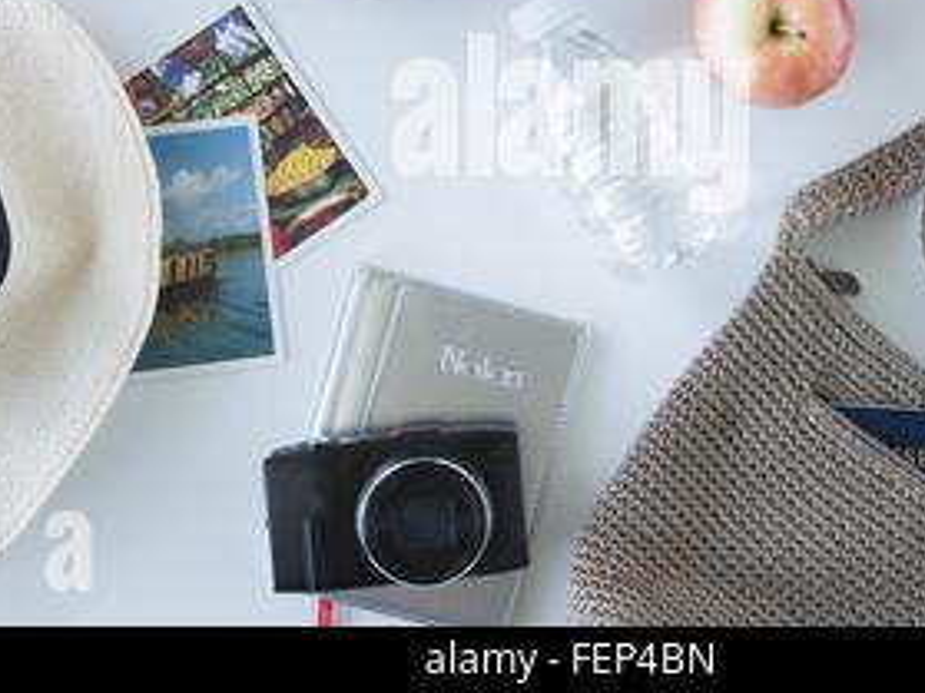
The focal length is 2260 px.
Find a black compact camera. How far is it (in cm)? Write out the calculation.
Position in the image: (396, 508)
Opposite edges: (270, 525), (522, 492)
Size in pixels = √((522 − 270)² + (525 − 492)²) = 254 px
Real size ≈ 11.1 cm
Distance = focal length × real size ÷ size in pixels = 2260 × 11.1 ÷ 254 = 98.8 cm
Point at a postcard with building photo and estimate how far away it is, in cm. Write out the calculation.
Position in the image: (213, 250)
Opposite edges: (210, 124), (213, 366)
Size in pixels = √((213 − 210)² + (366 − 124)²) = 242 px
Real size ≈ 10.8 cm
Distance = focal length × real size ÷ size in pixels = 2260 × 10.8 ÷ 242 = 100.9 cm
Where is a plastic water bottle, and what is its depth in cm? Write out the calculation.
Position in the image: (618, 144)
Opposite edges: (535, 1), (684, 260)
Size in pixels = √((684 − 535)² + (260 − 1)²) = 299 px
Real size ≈ 13.6 cm
Distance = focal length × real size ÷ size in pixels = 2260 × 13.6 ÷ 299 = 102.8 cm
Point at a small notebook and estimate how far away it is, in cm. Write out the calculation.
Position in the image: (449, 386)
Opposite edges: (432, 286), (479, 625)
Size in pixels = √((479 − 432)² + (625 − 286)²) = 342 px
Real size ≈ 15.2 cm
Distance = focal length × real size ÷ size in pixels = 2260 × 15.2 ÷ 342 = 100.4 cm
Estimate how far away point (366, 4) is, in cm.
102.2
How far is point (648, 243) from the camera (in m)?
1.025
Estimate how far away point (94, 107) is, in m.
0.970
